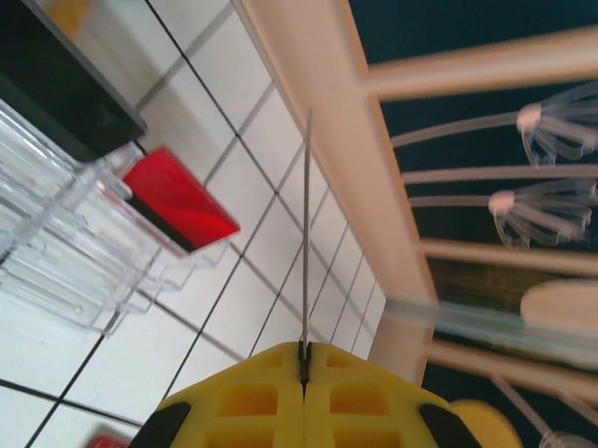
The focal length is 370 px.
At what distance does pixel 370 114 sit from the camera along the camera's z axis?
0.487 m

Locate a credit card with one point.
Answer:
(306, 234)

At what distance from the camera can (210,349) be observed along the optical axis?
1.362ft

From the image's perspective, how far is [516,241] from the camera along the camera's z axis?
22.81 inches

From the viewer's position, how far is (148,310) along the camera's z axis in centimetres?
34.4

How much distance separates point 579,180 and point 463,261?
0.262 meters

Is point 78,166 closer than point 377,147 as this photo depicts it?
Yes

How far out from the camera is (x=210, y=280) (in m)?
0.408

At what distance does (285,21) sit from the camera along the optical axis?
42.4cm

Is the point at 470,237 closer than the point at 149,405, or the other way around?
the point at 149,405

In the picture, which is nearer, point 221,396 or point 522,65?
point 221,396

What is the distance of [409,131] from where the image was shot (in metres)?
0.485

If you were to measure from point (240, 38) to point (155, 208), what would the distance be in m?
0.265

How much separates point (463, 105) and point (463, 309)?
1.775ft

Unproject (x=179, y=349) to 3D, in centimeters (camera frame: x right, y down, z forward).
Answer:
(-12.1, 12.7, 37.9)

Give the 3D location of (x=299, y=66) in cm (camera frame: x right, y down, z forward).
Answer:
(0.3, -20.2, 46.6)

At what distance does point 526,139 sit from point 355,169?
234mm

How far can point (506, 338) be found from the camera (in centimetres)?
78.6
